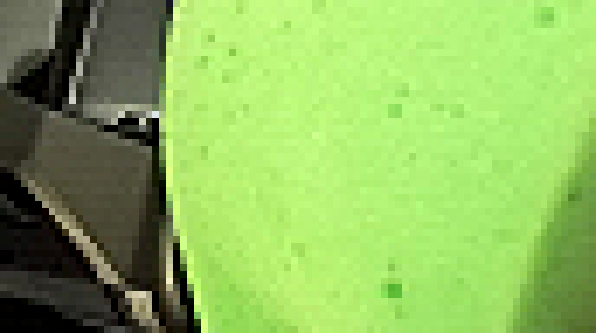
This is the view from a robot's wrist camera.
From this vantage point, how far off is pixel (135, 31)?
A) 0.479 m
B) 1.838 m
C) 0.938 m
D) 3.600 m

A

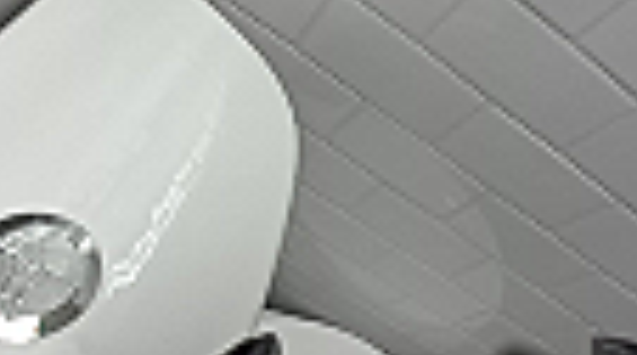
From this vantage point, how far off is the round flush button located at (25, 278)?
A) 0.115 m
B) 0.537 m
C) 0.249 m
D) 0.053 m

C

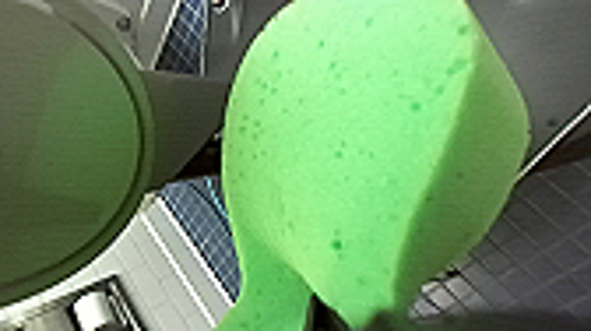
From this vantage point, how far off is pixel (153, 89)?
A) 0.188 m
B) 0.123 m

A

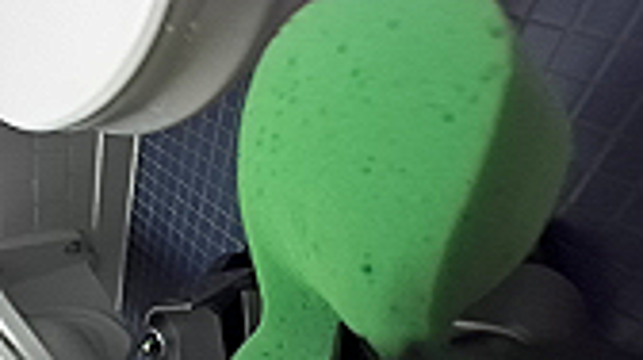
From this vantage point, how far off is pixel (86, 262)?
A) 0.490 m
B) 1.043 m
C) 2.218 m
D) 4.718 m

B

